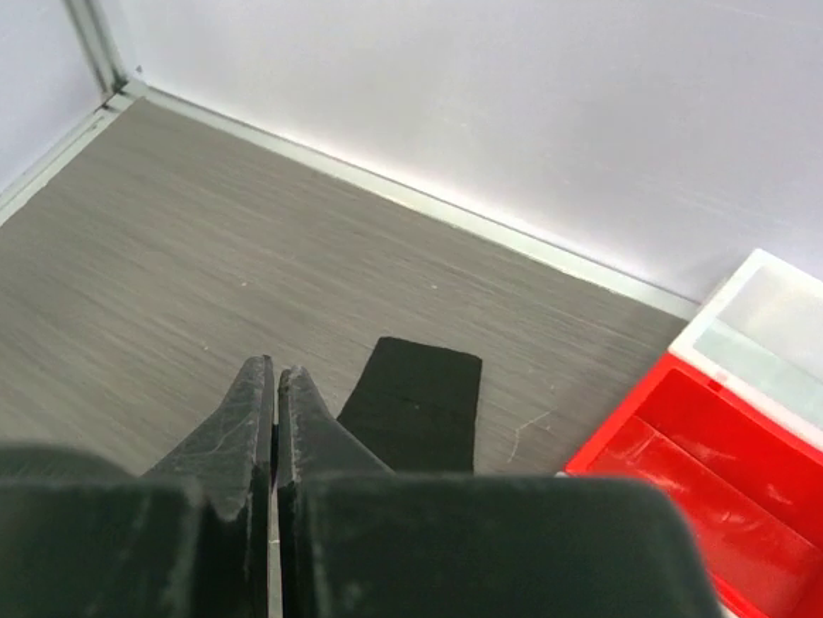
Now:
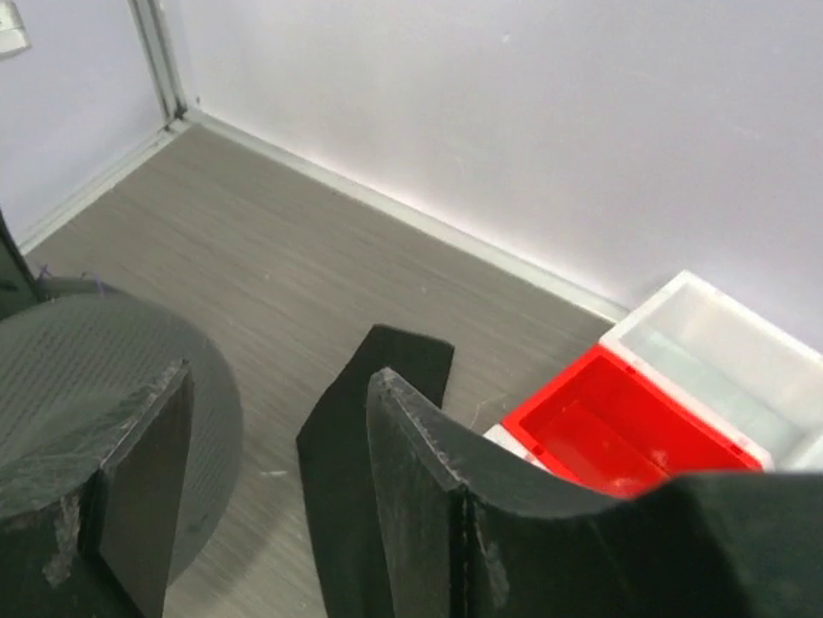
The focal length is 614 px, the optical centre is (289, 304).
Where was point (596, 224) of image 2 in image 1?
[641, 196]
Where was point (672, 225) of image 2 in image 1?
[743, 195]
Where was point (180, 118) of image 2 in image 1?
[120, 92]
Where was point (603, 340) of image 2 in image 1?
[673, 347]
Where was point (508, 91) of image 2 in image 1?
[534, 38]
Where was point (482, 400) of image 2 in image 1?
[522, 424]
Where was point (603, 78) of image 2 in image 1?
[666, 14]
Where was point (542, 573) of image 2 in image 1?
on the gripper
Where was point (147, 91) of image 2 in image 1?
[77, 61]
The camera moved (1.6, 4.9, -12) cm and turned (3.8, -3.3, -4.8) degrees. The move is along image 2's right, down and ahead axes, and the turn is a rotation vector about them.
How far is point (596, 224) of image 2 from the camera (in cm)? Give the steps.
In image 1: (641, 196)
Lens distortion: small
Without the rotation = (641, 196) rotated by (-3.8, 3.3, 4.8) degrees = (693, 266)
Disparity in x = 693 − 596 = 97 px
Pixels from centre = 693 − 289 = 404 px
Depth = (focal length × move right − pixels from centre × move ahead) / disparity = (614 × 1.6 − 404 × (-12)) / 97 = (982.4 − (-4848)) / 97 = 5830.4 / 97 = 60.1 cm
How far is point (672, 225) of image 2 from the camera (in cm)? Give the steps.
In image 1: (743, 195)
Lens distortion: small
Without the rotation = (743, 195) rotated by (-3.8, 3.3, 4.8) degrees = (803, 274)
Disparity in x = 803 − 672 = 131 px
Pixels from centre = 803 − 289 = 514 px
Depth = (focal length × move right − pixels from centre × move ahead) / disparity = (614 × 1.6 − 514 × (-12)) / 131 = (982.4 − (-6168)) / 131 = 7150.4 / 131 = 54.6 cm
